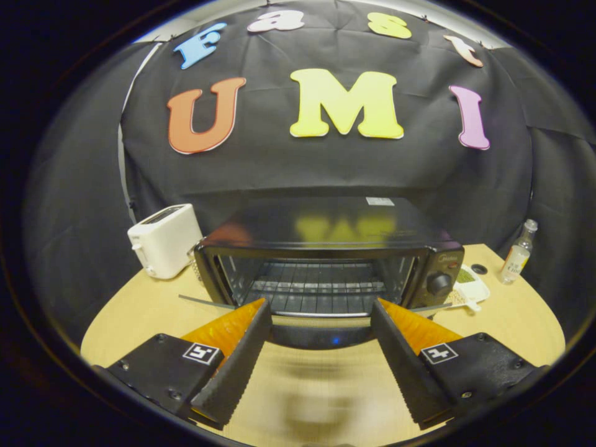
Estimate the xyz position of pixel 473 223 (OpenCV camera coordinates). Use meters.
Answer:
(0.683, -0.005, 0.558)

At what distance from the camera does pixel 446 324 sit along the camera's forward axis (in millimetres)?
251

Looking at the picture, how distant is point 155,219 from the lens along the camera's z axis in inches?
17.98

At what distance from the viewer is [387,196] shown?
0.575 meters

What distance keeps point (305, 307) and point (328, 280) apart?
0.089 metres

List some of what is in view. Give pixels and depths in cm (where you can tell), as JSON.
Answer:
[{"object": "black toaster oven", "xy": [327, 248], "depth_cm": 20.7}, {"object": "white pop-up toaster", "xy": [164, 241], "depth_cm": 42.2}, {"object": "dark cap", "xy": [479, 269], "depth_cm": 36.3}, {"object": "small clear bottle", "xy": [518, 253]}, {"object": "wooden table", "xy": [125, 317]}]

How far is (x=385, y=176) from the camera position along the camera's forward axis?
55.7 cm

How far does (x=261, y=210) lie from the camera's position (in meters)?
0.356

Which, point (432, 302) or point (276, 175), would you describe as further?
point (276, 175)

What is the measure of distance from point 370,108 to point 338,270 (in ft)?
1.817

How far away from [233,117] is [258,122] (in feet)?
0.312

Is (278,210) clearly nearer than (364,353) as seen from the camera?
No

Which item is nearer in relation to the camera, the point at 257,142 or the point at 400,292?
the point at 400,292

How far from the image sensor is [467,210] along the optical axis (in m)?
0.547

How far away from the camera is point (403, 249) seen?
7.64 inches

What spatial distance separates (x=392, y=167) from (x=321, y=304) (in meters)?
0.497

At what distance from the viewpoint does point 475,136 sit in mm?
427

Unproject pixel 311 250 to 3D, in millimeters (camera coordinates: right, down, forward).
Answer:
(14, 33, 208)
